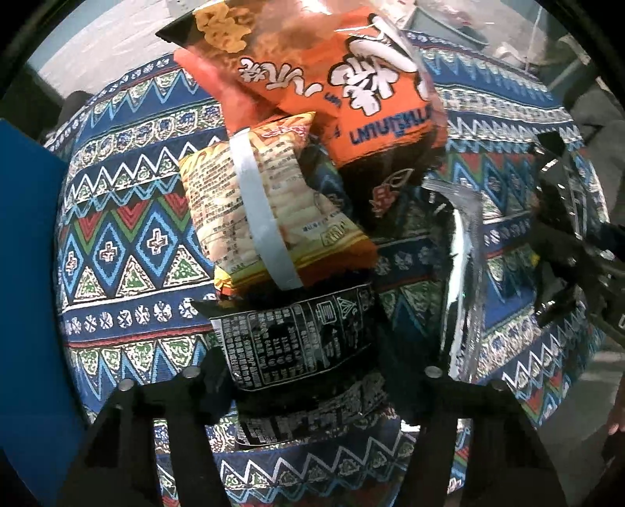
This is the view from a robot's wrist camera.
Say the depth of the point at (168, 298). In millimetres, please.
107 millimetres from the camera.

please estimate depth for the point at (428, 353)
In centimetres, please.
It's roughly 11 centimetres from the lens.

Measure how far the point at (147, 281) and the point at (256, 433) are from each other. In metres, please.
That's roughly 0.09 metres.

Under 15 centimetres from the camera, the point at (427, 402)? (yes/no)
yes

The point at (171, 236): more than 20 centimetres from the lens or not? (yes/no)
no

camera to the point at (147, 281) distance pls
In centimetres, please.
About 11 centimetres from the camera.

